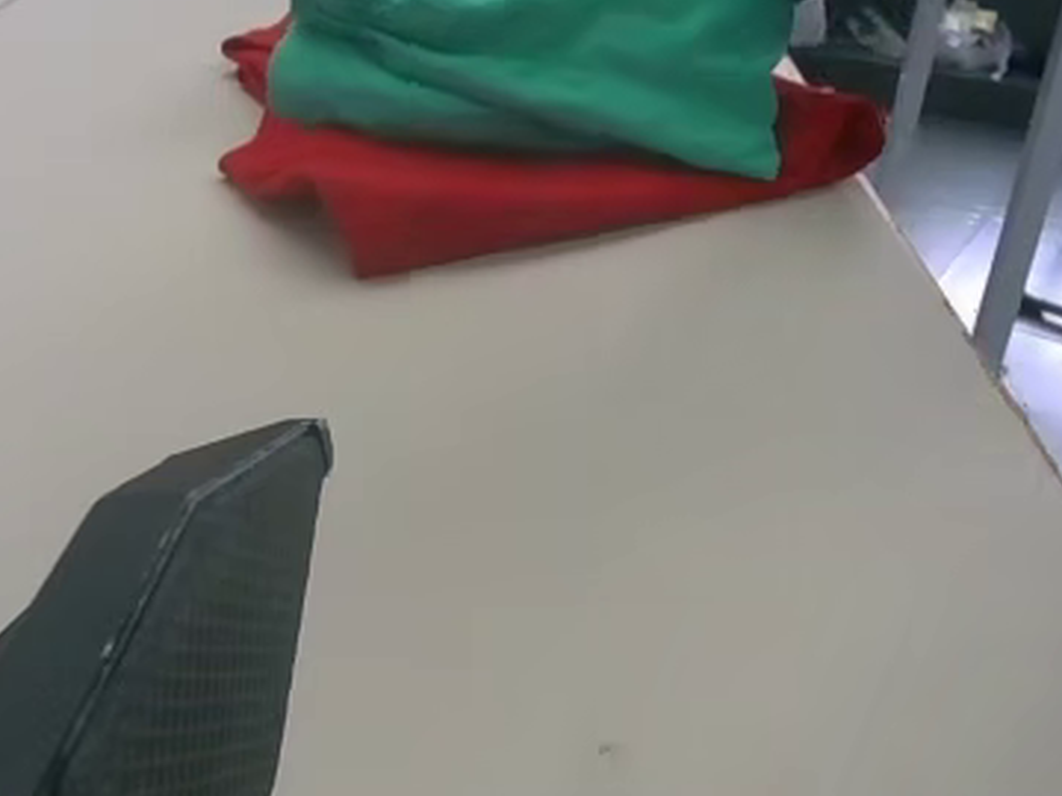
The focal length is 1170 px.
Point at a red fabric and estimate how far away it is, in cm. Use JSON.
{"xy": [411, 204], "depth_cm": 35.1}
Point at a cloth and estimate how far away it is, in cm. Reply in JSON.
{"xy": [517, 19], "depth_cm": 39.7}
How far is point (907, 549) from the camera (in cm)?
25.1
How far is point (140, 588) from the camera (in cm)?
6.7
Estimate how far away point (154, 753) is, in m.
0.065
